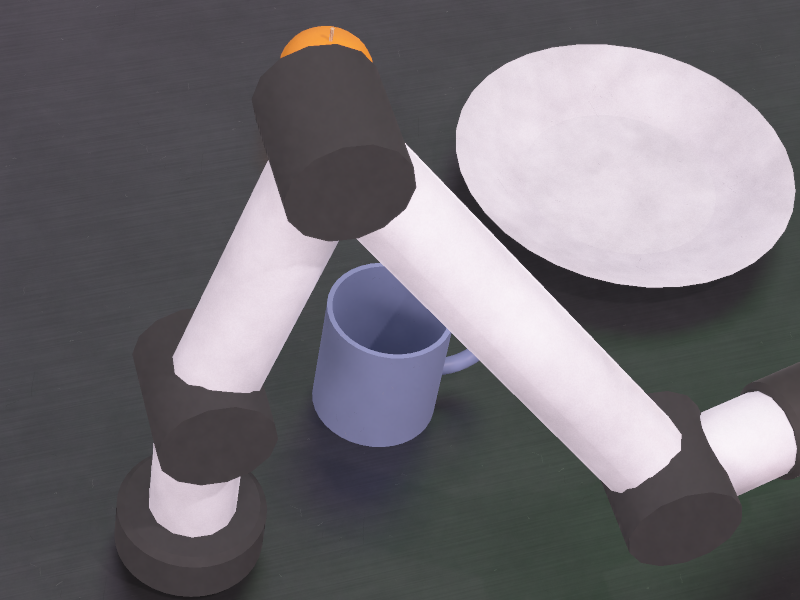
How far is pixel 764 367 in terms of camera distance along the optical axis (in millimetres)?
1416

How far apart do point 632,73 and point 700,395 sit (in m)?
0.270

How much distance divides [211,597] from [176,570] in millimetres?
34

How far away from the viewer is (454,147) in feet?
4.957

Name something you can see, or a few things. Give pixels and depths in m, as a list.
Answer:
- plate (625, 165): 1.515 m

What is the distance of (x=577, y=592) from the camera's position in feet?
4.205

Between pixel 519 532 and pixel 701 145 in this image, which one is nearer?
pixel 519 532

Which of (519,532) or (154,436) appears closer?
(154,436)

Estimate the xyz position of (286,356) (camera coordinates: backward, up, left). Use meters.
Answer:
(-1.370, -0.034, 0.068)

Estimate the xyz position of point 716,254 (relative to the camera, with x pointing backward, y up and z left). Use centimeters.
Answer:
(-145.7, 2.9, -20.1)

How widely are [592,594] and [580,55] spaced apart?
1.408 feet

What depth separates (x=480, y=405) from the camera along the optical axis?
1.364 m

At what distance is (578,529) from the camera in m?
1.312

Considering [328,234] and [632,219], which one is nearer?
[328,234]

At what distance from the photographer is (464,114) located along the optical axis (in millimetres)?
1497

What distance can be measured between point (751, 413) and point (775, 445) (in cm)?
2.1

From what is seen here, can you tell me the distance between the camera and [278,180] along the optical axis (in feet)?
3.416

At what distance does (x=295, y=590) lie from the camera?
49.49 inches
